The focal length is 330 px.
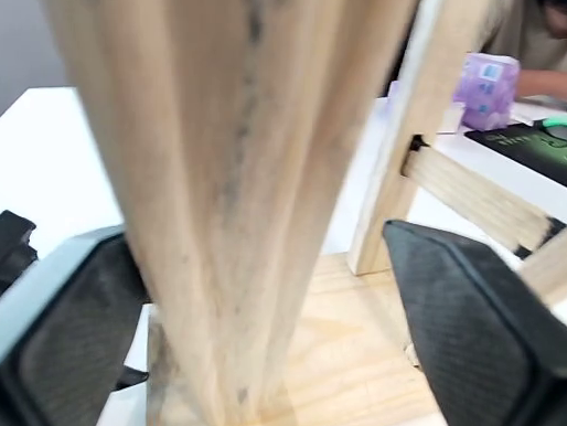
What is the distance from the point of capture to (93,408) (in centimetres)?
6.2

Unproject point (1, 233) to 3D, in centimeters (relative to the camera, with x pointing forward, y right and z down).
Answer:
(17.0, -15.1, 1.1)

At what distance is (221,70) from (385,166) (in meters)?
0.217

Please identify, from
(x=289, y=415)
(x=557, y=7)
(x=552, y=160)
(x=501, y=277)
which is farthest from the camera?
(x=557, y=7)

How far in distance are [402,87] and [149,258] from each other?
0.201 metres

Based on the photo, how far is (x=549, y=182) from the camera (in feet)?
1.681

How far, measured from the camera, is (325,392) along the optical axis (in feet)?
0.730

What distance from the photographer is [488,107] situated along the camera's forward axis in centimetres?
62.8

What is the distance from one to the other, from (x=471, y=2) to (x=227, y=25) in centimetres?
20.0

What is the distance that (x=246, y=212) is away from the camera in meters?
0.062

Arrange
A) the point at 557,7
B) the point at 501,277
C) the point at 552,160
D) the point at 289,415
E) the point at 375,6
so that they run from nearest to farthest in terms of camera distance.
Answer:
the point at 375,6, the point at 501,277, the point at 289,415, the point at 552,160, the point at 557,7

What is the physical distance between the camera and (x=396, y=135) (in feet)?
0.755

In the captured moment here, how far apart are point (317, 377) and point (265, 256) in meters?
0.190

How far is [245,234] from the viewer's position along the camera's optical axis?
66 millimetres

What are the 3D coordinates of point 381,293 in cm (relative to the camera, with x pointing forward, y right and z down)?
(30.1, 8.6, 7.1)

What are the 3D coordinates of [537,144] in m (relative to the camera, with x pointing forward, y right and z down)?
(0.616, 0.444, -0.120)

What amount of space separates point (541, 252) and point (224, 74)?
0.524ft

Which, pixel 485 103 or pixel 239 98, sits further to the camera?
pixel 485 103

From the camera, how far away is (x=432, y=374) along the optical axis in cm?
7.6

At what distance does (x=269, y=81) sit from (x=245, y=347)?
0.270 feet

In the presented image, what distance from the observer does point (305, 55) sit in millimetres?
45

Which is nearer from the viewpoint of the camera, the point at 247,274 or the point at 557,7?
the point at 247,274

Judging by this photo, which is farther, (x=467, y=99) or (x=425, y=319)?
(x=467, y=99)
